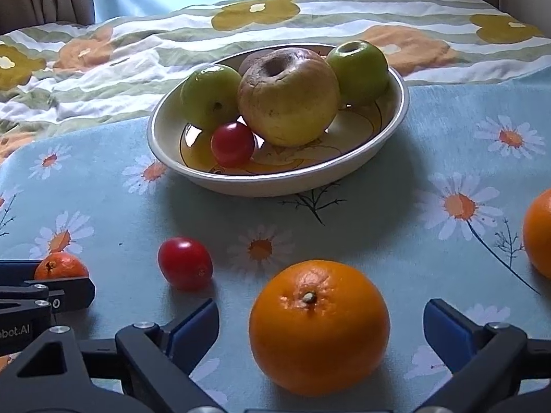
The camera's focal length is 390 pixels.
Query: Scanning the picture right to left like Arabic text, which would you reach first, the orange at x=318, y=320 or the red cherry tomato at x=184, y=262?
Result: the orange
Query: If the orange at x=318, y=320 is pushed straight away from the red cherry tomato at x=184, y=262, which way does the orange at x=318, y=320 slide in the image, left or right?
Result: right
